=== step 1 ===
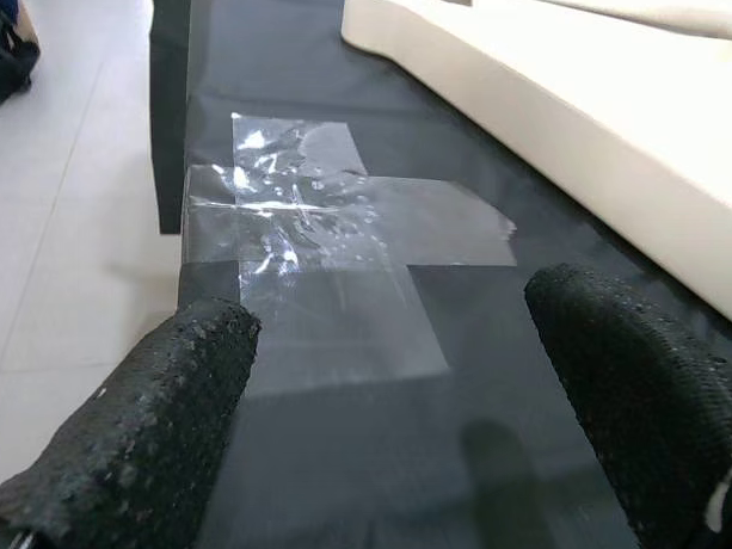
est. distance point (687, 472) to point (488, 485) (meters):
0.073
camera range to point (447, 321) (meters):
0.169
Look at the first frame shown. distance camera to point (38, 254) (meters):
0.999
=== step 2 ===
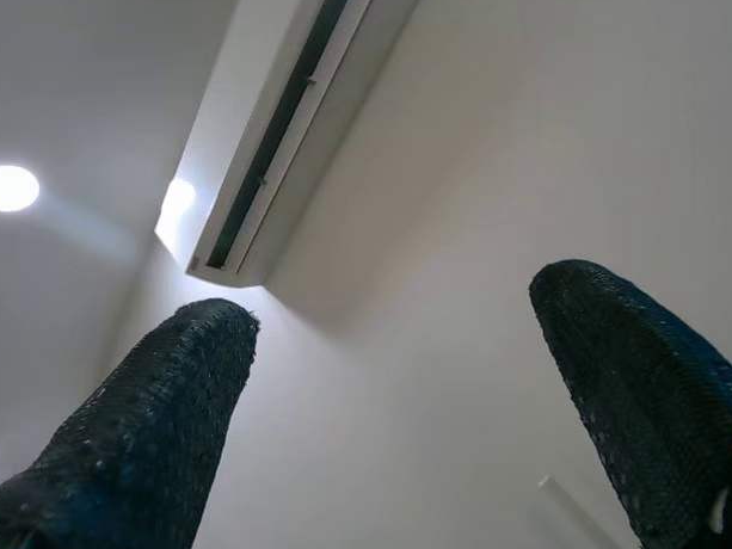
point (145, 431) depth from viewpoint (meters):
0.060
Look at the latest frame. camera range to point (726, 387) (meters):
0.060
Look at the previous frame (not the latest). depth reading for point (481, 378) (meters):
0.152
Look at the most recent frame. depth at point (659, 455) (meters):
0.067
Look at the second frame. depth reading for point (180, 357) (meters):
0.072
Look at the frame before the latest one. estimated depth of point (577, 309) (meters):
0.087
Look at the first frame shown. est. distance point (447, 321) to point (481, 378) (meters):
0.025
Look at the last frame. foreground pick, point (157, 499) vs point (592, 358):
point (157, 499)
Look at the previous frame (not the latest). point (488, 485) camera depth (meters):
0.127
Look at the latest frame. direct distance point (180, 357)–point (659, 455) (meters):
0.070
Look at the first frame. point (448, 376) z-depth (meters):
0.152
